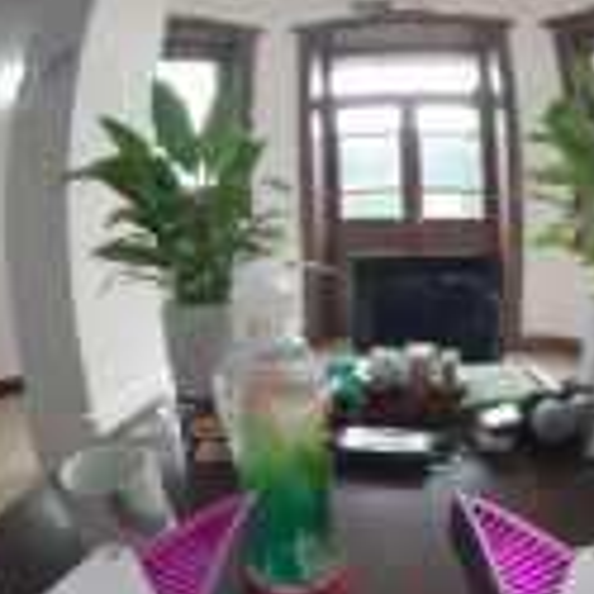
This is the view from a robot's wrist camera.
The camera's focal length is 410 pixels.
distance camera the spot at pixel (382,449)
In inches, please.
approximately 14 inches

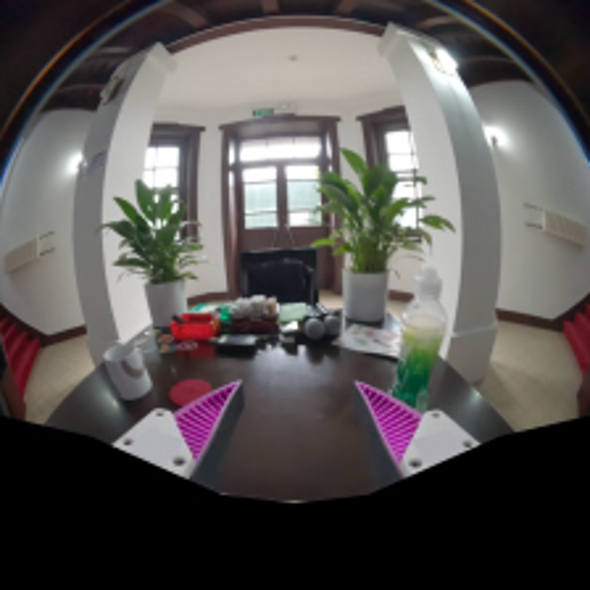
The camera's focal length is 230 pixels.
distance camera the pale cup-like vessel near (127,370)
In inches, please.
approximately 12 inches

